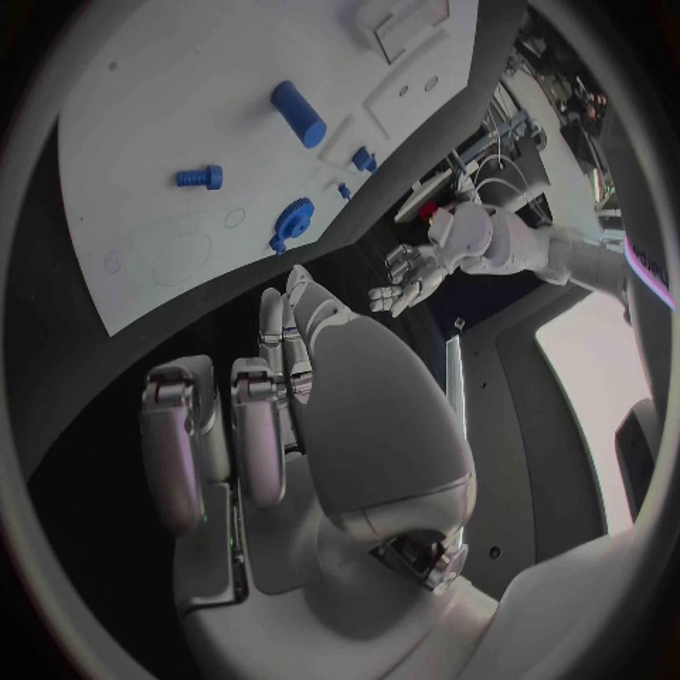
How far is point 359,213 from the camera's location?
468mm

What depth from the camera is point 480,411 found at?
5.453 ft

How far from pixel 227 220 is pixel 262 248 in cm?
10.5

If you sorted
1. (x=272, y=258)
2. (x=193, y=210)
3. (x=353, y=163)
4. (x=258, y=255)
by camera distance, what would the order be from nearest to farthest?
(x=193, y=210) < (x=353, y=163) < (x=258, y=255) < (x=272, y=258)

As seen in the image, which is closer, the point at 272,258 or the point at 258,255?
the point at 258,255

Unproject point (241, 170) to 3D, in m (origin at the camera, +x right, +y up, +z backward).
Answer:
(-0.070, 0.100, -0.110)

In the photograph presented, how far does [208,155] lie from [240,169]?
3.3cm

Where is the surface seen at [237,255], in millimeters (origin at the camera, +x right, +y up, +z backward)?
(-127, 86, -217)

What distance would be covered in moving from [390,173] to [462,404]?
6.994 ft

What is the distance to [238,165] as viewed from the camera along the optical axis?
0.339 feet

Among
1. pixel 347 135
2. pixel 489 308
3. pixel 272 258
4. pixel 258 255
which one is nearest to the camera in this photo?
pixel 347 135

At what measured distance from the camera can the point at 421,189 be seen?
137.7cm

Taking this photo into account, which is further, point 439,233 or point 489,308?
point 489,308

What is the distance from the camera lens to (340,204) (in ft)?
1.054

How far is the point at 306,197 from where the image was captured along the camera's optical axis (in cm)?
22.6

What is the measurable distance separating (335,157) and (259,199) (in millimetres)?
93

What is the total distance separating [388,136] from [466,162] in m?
1.264

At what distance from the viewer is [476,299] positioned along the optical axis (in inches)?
93.78

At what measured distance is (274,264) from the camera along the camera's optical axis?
1.156 feet

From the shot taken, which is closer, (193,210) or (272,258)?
(193,210)

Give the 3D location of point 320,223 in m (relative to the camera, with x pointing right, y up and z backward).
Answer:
(-0.029, 0.178, -0.336)

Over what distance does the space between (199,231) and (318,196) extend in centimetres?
17.1

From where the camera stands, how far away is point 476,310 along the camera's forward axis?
2.459m
